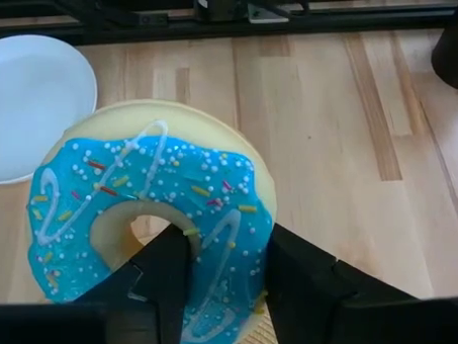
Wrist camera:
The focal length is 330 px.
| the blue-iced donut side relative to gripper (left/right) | left |
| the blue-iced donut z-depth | 0.084 meters |
